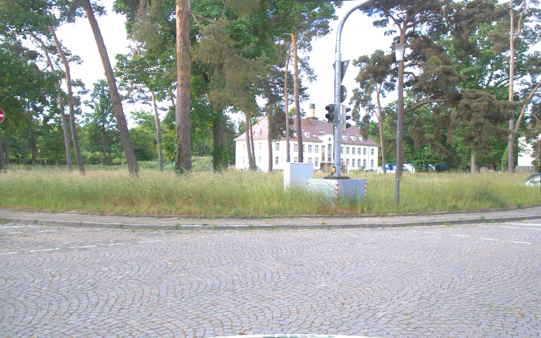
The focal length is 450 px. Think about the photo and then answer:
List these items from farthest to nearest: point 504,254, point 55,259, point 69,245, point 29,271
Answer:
point 69,245, point 504,254, point 55,259, point 29,271

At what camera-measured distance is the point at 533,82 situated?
65316mm

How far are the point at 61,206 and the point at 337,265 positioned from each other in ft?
34.1

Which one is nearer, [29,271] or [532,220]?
[29,271]

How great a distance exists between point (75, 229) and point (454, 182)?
41.8ft

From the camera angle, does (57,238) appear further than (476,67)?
No

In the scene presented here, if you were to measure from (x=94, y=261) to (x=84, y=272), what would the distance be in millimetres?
644

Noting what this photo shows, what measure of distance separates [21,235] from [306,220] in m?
7.32

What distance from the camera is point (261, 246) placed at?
9.12 metres

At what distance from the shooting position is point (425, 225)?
523 inches

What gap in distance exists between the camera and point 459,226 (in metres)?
13.1

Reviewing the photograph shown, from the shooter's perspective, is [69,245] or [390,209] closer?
[69,245]

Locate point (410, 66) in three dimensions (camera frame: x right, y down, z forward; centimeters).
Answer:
(902, -634, 3018)

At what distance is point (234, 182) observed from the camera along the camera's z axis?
1558 centimetres

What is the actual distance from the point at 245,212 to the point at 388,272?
7.48 metres

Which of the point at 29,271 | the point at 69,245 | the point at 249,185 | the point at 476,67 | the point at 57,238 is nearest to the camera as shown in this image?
the point at 29,271

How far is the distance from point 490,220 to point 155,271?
1151 centimetres

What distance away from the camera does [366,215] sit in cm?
1426

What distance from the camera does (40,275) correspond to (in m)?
6.52

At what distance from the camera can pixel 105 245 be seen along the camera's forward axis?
9162mm

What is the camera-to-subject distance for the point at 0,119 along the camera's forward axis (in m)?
16.1

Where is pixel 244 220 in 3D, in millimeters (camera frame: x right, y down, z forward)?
(-885, 1516, 13413)

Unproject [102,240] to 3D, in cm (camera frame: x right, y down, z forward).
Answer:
(-383, 156, 1012)
